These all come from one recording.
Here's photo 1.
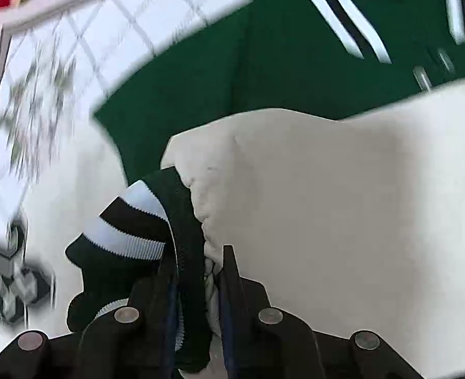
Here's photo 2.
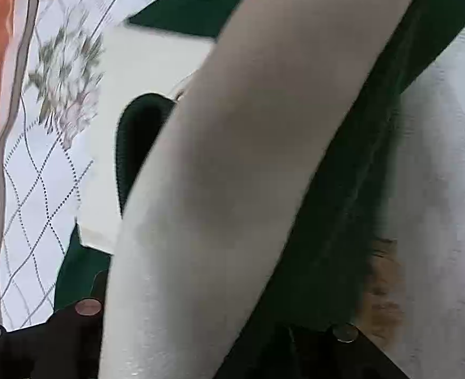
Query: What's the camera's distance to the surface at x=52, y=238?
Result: 9.6 inches
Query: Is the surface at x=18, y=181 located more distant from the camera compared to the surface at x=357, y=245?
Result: Yes
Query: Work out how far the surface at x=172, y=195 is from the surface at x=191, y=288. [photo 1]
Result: 1.3 inches
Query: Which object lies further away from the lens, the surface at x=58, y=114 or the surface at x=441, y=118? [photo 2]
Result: The surface at x=58, y=114
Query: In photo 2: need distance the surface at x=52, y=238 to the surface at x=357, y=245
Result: 9.0 inches
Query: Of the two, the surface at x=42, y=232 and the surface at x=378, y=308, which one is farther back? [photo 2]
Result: The surface at x=42, y=232
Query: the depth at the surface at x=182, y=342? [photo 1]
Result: 3.8 inches
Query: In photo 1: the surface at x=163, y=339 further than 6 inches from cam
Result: No
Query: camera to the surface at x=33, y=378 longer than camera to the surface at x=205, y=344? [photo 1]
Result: No
